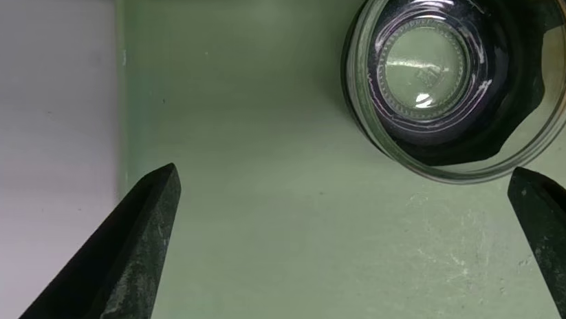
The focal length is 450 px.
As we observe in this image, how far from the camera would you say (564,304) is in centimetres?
9.0

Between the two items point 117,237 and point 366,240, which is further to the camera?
point 366,240

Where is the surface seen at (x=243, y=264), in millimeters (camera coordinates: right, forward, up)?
(-17, 199, -48)

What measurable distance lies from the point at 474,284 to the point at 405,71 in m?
0.108

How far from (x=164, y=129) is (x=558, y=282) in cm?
15.1

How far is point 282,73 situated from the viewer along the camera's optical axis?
18.7 cm

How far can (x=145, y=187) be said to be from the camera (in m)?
0.114

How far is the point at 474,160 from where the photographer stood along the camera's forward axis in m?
0.156

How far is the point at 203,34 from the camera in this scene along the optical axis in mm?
183

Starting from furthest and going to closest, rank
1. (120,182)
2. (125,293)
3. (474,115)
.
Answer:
(120,182)
(474,115)
(125,293)

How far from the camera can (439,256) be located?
0.203m

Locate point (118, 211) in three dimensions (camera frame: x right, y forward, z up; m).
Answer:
(-0.037, 0.103, -0.012)

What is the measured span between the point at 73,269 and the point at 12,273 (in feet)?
0.462

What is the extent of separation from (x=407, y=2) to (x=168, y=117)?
104mm

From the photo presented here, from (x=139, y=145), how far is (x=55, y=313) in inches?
4.74

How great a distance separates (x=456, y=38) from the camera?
0.587ft

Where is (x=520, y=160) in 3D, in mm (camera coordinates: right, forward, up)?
(83, 149, 0)

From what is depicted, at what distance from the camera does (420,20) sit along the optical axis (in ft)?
0.587

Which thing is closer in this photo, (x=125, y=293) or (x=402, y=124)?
(x=125, y=293)

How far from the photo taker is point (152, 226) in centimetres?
10.2

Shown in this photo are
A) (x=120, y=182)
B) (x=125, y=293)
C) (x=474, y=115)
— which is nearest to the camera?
(x=125, y=293)

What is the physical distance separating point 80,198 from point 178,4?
9.0 centimetres
